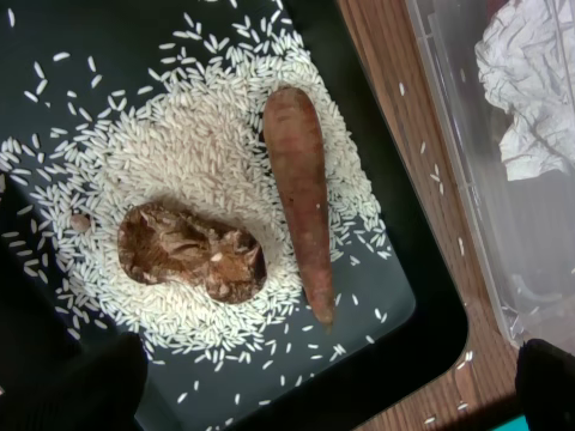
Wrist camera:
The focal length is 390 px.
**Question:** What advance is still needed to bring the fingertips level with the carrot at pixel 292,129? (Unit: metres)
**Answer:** Roughly 0.102 meters.

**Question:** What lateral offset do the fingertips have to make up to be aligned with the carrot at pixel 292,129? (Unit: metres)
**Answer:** Left by 0.017 meters.

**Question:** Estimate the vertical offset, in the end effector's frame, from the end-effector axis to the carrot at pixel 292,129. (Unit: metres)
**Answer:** Up by 0.031 meters.

